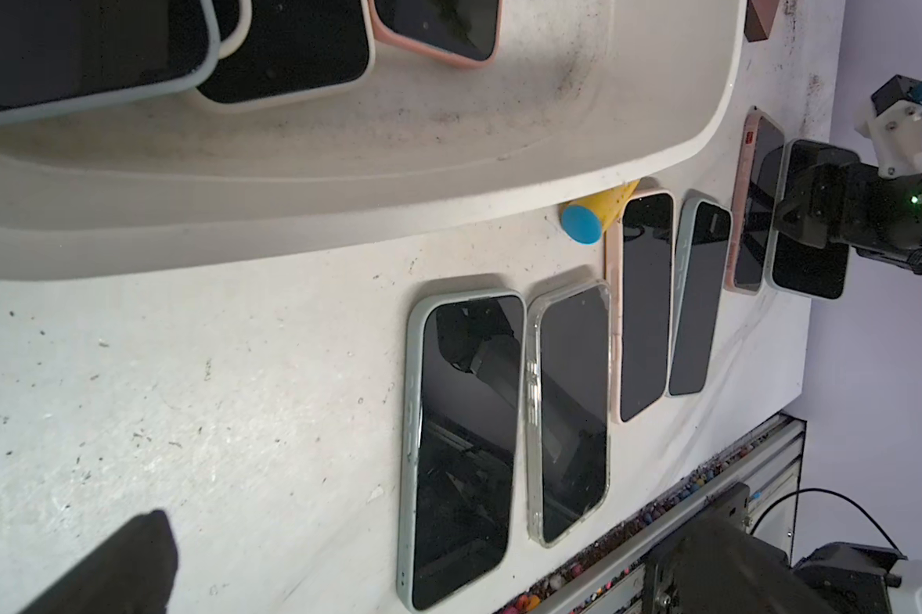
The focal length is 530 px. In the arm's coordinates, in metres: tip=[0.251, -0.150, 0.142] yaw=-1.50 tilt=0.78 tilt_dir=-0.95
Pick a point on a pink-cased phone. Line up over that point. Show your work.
Pink-cased phone: at (385, 34)
Going straight down, the gripper lands at: (206, 369)
Error right in the picture ≈ 0.071 m
Error up in the picture ≈ 0.120 m
Picture right, in the arm's axes = (cos(yaw), sin(yaw)) = (cos(-1.50), sin(-1.50)) = (0.071, -0.997)
Picture up, in the arm's axes = (-sin(yaw), cos(yaw)) = (0.997, 0.071)
Move = error right × picture right + error up × picture up = 0.071 × (0.071, -0.997) + 0.120 × (0.997, 0.071) = (0.125, -0.062) m
Target = tip + move = (0.251, -0.150) + (0.125, -0.062) = (0.376, -0.212) m
Distance to move = √(0.125² + (-0.062)²) = 0.140 m
Lined up to begin with (within 0.02 m)? 0.140 ≥ 0.02, so no
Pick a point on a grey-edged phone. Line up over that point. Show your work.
Grey-edged phone: at (704, 217)
Going straight down, the gripper lands at: (206, 369)
Error right in the picture ≈ 0.385 m
Error up in the picture ≈ 0.041 m
Picture right, in the arm's axes = (cos(yaw), sin(yaw)) = (cos(-1.50), sin(-1.50)) = (0.071, -0.997)
Picture up, in the arm's axes = (-sin(yaw), cos(yaw)) = (0.997, 0.071)
Move = error right × picture right + error up × picture up = 0.385 × (0.071, -0.997) + 0.041 × (0.997, 0.071) = (0.068, -0.381) m
Target = tip + move = (0.251, -0.150) + (0.068, -0.381) = (0.319, -0.531) m
Distance to move = √(0.068² + (-0.381)²) = 0.387 m
Lined up to begin with (within 0.02 m)? 0.387 ≥ 0.02, so no
